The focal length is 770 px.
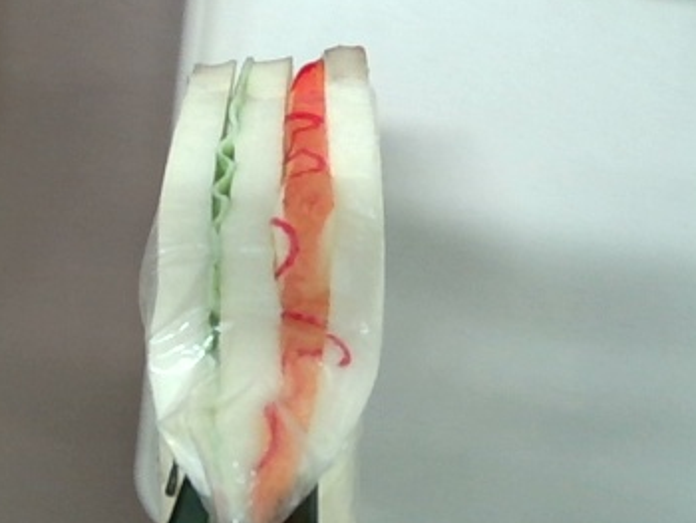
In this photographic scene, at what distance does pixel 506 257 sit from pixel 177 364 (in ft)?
0.64

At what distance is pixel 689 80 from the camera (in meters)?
0.29

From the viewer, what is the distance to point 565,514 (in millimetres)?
335

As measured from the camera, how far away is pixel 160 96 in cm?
30.5

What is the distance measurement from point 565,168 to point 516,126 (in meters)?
0.03

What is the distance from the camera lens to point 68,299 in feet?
1.08

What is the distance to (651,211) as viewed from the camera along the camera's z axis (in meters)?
0.30

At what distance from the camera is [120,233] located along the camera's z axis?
1.049 ft

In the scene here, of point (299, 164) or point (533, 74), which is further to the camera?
point (533, 74)

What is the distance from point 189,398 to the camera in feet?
0.45

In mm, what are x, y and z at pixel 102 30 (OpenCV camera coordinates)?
(-97, -91, 300)

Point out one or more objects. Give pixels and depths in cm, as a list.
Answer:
- wrapped sandwich [267,301]: 14.7 cm
- cream tray [665,283]: 30.9 cm

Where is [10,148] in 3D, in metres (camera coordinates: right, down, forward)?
(-0.140, -0.047, 0.313)

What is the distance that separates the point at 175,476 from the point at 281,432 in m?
0.03

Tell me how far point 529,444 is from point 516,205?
0.335ft

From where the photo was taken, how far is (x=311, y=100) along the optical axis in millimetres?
179

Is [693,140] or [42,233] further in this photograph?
[42,233]

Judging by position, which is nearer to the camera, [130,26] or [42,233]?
[130,26]
